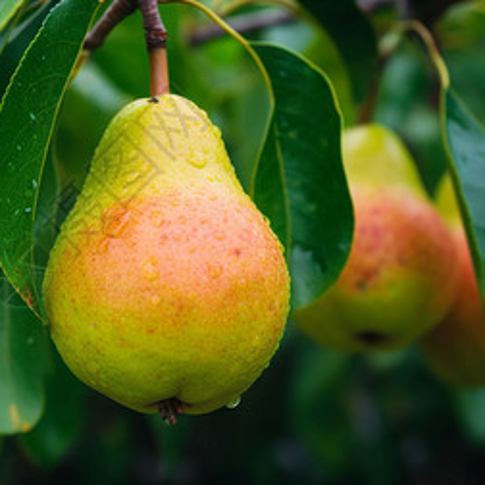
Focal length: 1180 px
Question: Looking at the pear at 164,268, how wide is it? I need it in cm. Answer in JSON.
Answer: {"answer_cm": 6.8}

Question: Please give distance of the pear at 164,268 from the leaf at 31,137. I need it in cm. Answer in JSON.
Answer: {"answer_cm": 5.4}

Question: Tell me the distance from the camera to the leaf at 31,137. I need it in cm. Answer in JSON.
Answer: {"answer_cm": 34.1}

